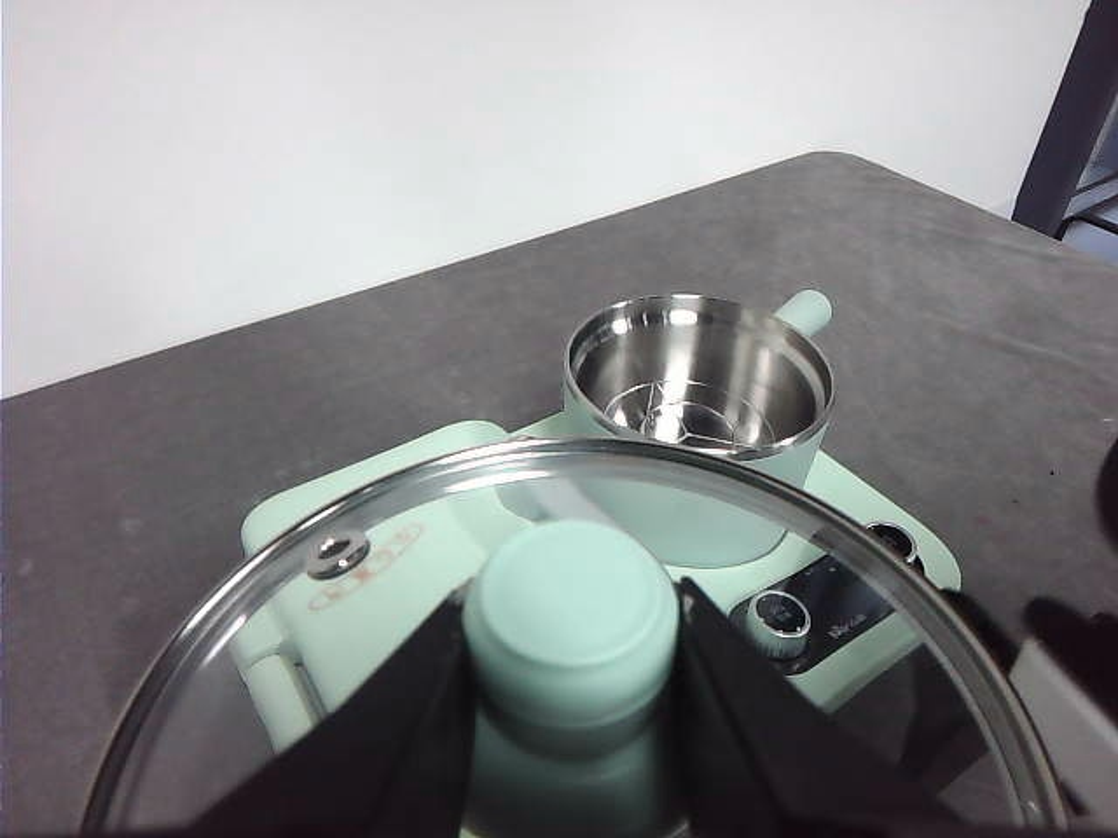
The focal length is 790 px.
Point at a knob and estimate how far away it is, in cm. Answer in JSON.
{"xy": [778, 620], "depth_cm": 40.0}
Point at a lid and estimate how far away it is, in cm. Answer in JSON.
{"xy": [542, 545], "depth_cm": 11.8}
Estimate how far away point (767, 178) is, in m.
1.019
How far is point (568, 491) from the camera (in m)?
0.195
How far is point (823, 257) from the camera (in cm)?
86.1
